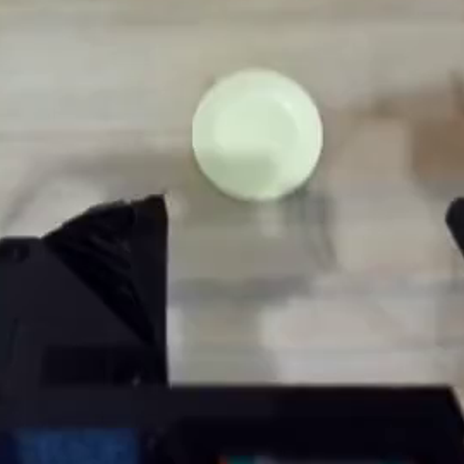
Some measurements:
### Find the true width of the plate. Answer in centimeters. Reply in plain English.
The true width of the plate is 11.6 cm.

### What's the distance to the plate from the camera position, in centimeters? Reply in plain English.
In camera coordinates, the plate has a depth of 55.6 cm.

